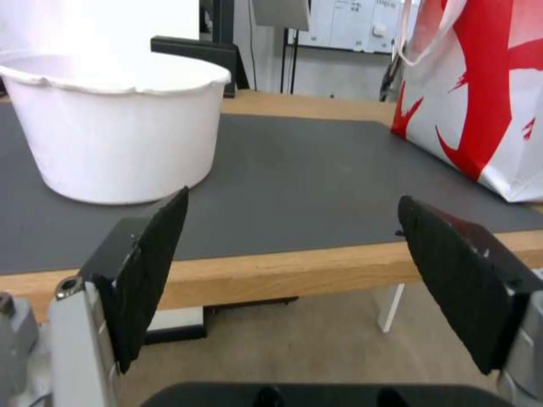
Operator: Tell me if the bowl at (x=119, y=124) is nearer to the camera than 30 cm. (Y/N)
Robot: Y
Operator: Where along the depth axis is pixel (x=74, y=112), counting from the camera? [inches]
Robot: 8.7 in
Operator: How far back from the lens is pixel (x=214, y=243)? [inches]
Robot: 9.8 in
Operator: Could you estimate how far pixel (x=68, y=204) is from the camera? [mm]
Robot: 265 mm
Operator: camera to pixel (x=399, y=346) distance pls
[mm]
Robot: 1198 mm
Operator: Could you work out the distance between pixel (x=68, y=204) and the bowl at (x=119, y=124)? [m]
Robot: 0.092 m
